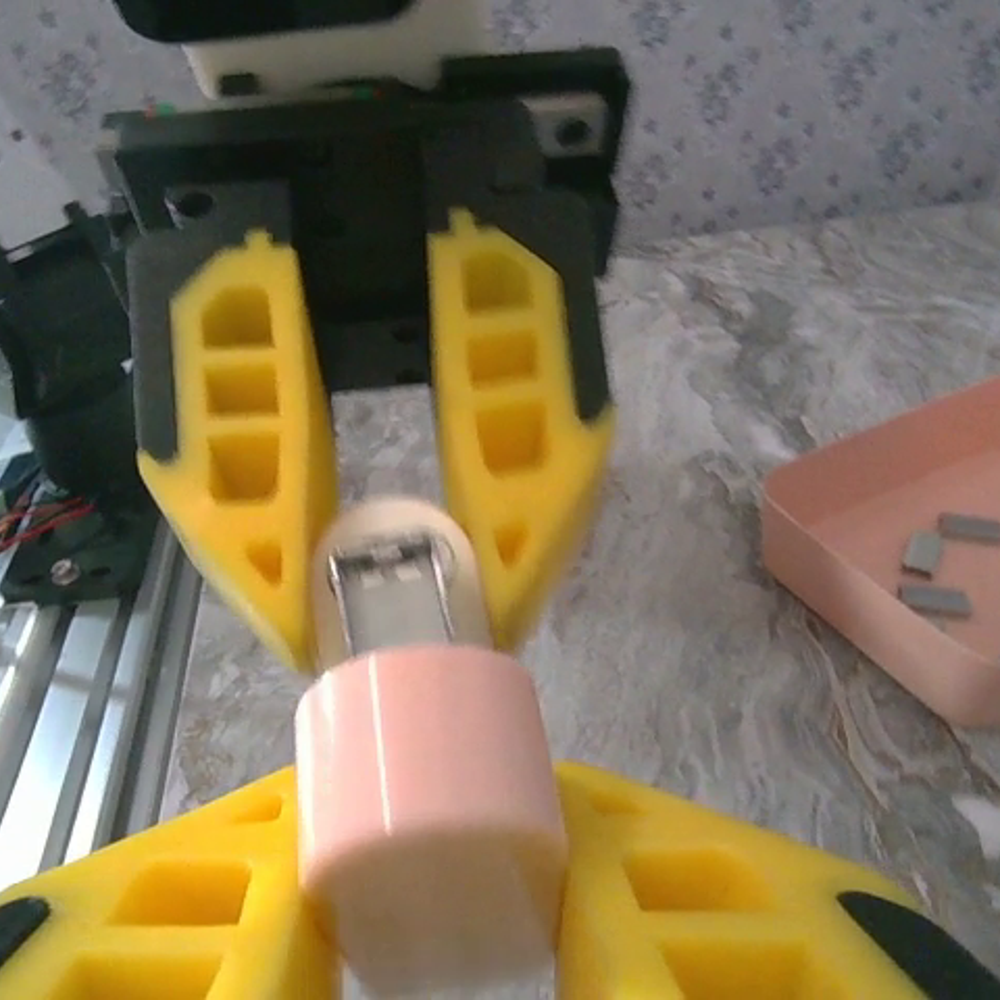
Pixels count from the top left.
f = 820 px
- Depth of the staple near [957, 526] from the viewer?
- 0.376 m
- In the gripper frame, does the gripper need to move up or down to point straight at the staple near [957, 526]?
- Down
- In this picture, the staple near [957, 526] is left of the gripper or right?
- Right
